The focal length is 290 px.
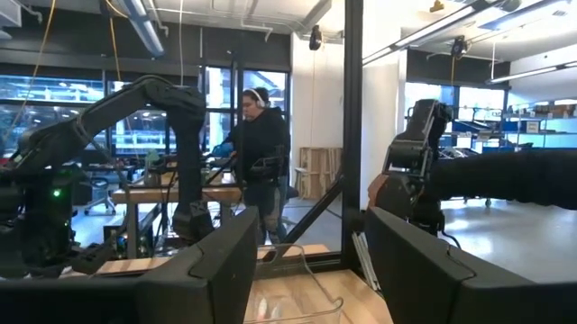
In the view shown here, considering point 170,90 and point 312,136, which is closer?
point 170,90

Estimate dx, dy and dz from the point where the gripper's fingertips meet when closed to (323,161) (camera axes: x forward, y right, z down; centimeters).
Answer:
(459.5, 51.6, -7.2)

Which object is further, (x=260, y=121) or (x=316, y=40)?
(x=316, y=40)

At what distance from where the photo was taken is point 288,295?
597 millimetres

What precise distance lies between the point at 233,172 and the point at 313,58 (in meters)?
3.11

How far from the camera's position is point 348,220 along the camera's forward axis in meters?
0.71

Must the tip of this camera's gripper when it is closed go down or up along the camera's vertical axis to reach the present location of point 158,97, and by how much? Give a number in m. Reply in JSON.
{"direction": "up", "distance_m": 0.146}

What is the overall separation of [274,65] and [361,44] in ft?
13.47

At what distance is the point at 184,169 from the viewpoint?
625 millimetres

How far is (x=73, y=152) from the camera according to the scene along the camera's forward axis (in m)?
0.44

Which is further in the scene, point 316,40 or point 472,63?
point 472,63

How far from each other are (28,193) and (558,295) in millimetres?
555

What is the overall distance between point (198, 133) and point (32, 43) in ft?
14.81

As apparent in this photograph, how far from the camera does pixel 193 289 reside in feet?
0.16

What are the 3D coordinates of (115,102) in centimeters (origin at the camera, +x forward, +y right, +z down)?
(49.5, -29.8, -10.7)

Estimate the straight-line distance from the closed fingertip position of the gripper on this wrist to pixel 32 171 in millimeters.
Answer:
469

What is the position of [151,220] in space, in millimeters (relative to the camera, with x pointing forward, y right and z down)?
(2325, -1115, 442)

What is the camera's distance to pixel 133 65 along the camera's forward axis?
153.64 inches

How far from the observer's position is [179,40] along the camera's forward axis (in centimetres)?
409.0

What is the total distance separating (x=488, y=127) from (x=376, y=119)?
1.94 metres

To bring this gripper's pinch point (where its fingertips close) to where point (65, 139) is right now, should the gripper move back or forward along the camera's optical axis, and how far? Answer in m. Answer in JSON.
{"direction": "forward", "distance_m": 0.316}

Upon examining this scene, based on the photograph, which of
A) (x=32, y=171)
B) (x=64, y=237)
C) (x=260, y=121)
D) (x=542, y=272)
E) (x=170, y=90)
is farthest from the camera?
(x=542, y=272)

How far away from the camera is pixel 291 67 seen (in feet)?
15.00

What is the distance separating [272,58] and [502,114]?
12.647 feet

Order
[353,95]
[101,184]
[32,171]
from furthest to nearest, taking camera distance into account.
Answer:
[101,184] > [353,95] > [32,171]

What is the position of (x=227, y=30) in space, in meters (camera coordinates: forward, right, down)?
(4.312, -0.931, -2.001)

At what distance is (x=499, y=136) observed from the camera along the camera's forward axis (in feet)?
15.05
